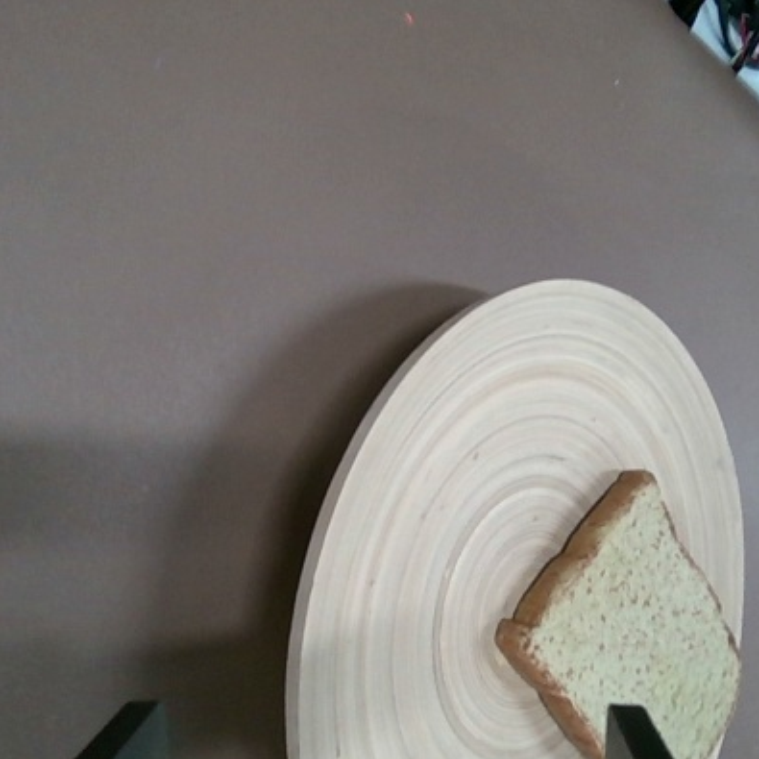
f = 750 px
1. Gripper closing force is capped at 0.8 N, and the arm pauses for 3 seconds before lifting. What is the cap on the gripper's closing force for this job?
The gripper's closing force is capped at 0.8 N.
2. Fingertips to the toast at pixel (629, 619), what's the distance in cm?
22.8 cm
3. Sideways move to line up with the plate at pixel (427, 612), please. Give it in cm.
0.8 cm to the right
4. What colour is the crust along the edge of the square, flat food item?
Brown
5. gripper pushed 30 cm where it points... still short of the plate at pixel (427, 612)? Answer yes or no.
no
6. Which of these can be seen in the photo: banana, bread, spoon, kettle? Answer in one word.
Bread
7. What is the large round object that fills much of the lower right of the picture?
A pale plate with rings
